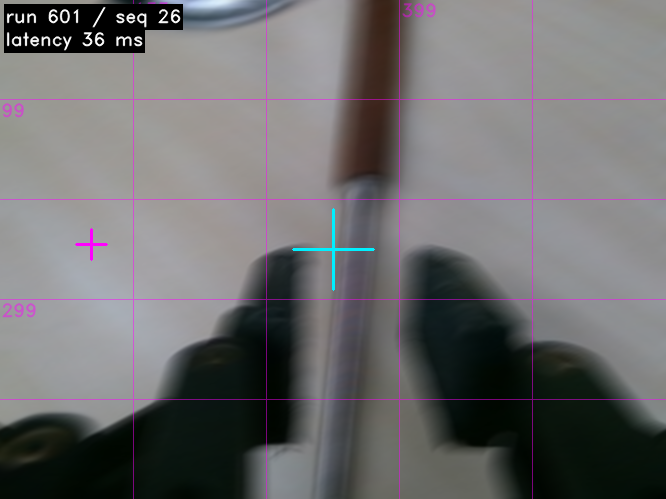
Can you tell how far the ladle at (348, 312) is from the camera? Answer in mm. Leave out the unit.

149

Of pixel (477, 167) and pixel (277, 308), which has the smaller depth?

pixel (277, 308)

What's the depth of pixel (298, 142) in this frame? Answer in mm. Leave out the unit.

173

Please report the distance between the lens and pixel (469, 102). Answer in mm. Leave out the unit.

170

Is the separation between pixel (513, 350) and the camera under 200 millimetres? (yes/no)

Yes.

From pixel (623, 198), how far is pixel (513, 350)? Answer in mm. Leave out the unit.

115

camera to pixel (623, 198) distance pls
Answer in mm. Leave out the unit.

158

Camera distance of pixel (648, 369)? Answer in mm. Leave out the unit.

147

